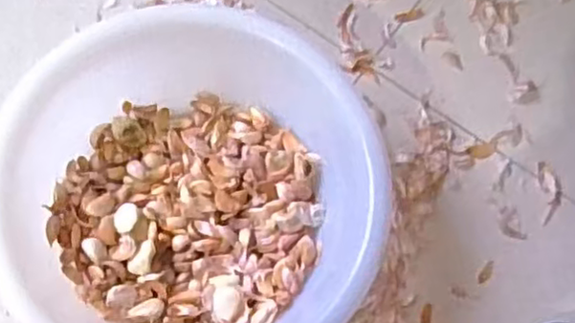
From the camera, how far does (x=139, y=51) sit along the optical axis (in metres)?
0.626

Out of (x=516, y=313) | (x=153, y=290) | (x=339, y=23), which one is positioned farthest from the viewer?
(x=339, y=23)

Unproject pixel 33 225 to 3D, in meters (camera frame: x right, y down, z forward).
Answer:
(-0.223, 0.055, 0.556)

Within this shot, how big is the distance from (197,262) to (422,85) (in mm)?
290

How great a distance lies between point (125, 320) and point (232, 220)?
134 mm

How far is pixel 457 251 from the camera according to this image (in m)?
0.644

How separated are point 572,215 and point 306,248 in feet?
0.852

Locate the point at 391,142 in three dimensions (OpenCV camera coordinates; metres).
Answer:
(0.098, -0.017, 0.671)

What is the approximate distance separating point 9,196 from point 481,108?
1.507 feet

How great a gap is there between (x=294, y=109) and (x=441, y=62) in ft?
0.572

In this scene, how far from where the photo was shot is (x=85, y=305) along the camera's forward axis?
552 millimetres

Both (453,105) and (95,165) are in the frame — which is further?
(453,105)

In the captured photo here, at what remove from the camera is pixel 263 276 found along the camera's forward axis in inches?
23.01

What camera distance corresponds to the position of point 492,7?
2.395 feet

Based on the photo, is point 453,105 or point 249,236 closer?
point 249,236

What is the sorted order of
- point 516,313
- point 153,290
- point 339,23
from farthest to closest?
point 339,23
point 516,313
point 153,290

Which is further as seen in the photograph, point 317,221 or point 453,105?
point 453,105

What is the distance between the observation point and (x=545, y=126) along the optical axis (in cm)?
69.7

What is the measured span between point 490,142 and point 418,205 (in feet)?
0.324

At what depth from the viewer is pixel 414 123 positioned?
68.1 cm

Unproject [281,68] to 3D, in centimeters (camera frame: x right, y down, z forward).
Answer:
(-0.7, -8.4, 61.6)

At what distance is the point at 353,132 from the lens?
0.581 meters

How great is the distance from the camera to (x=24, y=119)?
0.549 metres
